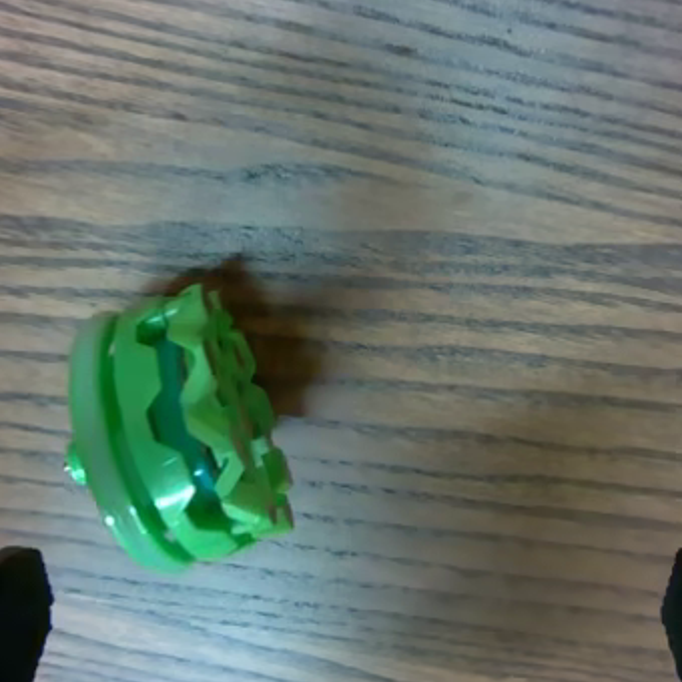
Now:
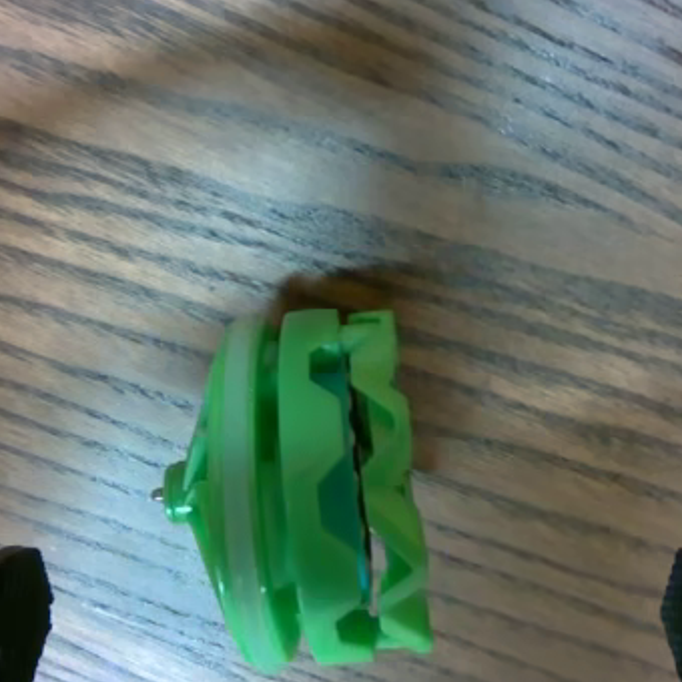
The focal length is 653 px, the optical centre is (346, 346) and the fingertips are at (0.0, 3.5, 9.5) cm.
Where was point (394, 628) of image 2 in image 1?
[236, 512]
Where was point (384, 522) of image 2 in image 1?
[201, 427]
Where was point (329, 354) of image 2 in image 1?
[155, 325]
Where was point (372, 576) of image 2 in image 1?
[206, 474]
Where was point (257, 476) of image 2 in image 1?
[108, 425]
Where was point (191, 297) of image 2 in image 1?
[79, 316]
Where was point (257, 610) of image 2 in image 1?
[137, 529]
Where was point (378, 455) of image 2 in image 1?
[189, 382]
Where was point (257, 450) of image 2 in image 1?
[104, 401]
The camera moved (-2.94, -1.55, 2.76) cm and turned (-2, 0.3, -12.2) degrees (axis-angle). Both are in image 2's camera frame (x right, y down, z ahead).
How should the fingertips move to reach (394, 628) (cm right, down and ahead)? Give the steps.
In image 1: (236, 512)
Lens distortion: small
Corrected for the turn = (236, 512) rotated by (2, -0.3, 12.2) degrees = (203, 461)
Parallax in x = 203 - 394 = -191 px
Pixels from centre = 203 - 346 = -143 px
Depth = (focal length · move right - pixels from centre · move ahead) / parallax = (653 · (-2.94) - (-143) · 2.76) / (-191) = (-1919.82 - (-394.68)) / (-191) = -1525.14 / (-191) = 8.0 cm
Right of the camera = (x - centre x) · depth / focal length = (394 - 346) · 8.0 / 653 = 0.6 cm
Down from the camera = (y - centre y) · depth / focal length = (628 - 346) · 8.0 / 653 = 3.5 cm
Offset = (right, down, depth) - fingertips = (0.6, 3.5, 8.0) - (0.0, 3.5, 9.5) = (0.6, 0.0, -1.5) cm
Would closing now pinch that exact spot? yes
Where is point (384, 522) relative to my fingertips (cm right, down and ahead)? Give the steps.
In image 1: (201, 427)
Lens distortion: small
Corrected for the turn = (201, 427) rotated by (2, -0.3, 12.2) degrees = (186, 371)
Parallax in x = 186 - 384 = -198 px
Pixels from centre = 186 - 346 = -160 px
Depth = (focal length · move right - pixels from centre · move ahead) / parallax = (653 · (-2.94) - (-160) · 2.76) / (-198) = (-1919.82 - (-441.6)) / (-198) = -1478.22 / (-198) = 7.5 cm
Right of the camera = (x - centre x) · depth / focal length = (384 - 346) · 7.5 / 653 = 0.4 cm
Down from the camera = (y - centre y) · depth / focal length = (522 - 346) · 7.5 / 653 = 2.0 cm
Offset = (right, down, depth) - fingertips = (0.4, 2.0, 7.5) - (0.0, 3.5, 9.5) = (0.4, -1.5, -2.0) cm
Would closing now pinch that exact spot? no
